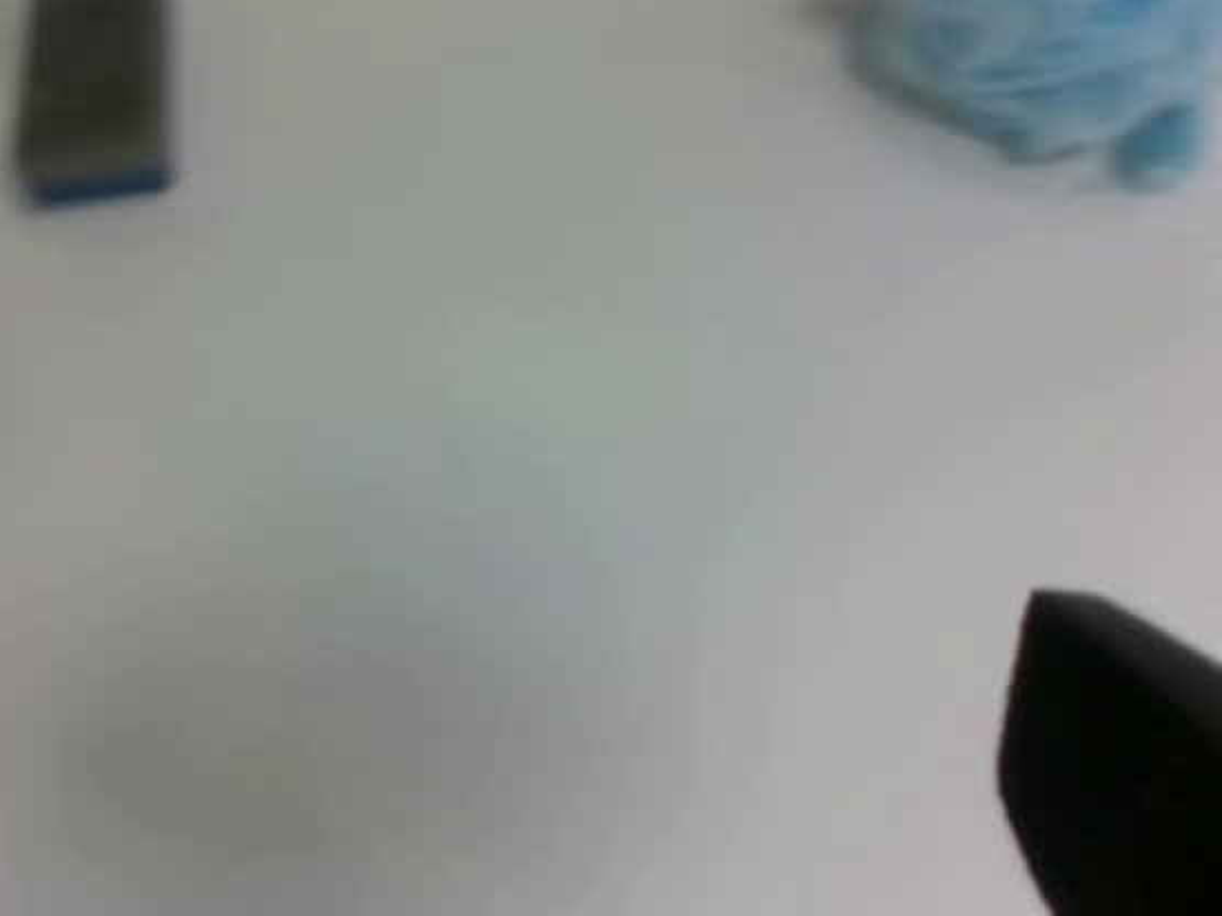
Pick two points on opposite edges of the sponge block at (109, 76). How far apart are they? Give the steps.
Actual size ~ 5.7 cm
Edge pixels: (21, 76), (169, 76)
Size in the image = 169 - 21 = 148 px
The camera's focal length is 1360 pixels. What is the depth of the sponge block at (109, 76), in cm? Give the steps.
Depth = focal length * actual size / size in the image = 1360 * 5.7 / 148 = 52.4 cm
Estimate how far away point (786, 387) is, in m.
0.448
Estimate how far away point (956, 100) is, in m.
0.521
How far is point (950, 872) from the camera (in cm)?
36.0
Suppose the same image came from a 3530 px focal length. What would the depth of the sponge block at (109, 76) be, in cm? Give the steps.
Depth = focal length * actual size / size in the image = 3530 * 5.7 / 148 = 136.0 cm
